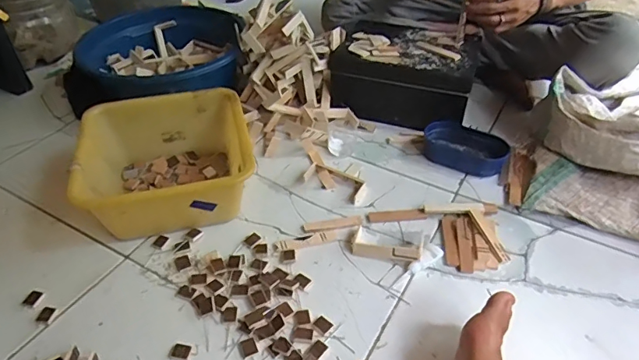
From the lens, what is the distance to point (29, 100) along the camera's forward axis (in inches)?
42.02

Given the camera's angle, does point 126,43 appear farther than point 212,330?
Yes

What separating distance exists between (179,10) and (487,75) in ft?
2.389

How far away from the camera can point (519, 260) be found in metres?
0.721

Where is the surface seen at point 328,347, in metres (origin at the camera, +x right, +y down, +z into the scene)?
(0.012, 0.219, 0.613)

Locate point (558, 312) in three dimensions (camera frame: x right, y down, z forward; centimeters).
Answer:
(33.1, 18.4, 65.3)

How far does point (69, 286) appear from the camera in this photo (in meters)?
0.687

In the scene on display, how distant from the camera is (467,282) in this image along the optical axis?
69.2cm

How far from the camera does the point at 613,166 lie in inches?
30.65

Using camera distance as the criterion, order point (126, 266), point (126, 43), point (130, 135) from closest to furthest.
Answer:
point (126, 266) → point (130, 135) → point (126, 43)

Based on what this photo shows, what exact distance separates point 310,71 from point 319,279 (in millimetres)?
449

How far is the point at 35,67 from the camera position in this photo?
116.9 centimetres

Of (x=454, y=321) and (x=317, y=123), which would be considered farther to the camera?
(x=317, y=123)

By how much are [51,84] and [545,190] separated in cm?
109.2

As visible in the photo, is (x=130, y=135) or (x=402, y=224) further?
(x=130, y=135)

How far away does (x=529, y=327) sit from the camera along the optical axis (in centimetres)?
62.9

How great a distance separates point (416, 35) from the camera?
100.4 centimetres

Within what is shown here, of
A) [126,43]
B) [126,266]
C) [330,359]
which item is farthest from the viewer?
[126,43]

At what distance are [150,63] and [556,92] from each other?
82.1 centimetres

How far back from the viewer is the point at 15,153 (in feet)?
3.030

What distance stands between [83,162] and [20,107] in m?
0.462

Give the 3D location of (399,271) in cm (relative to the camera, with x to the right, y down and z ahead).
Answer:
(12.0, 13.8, 70.8)

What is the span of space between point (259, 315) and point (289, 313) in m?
0.041
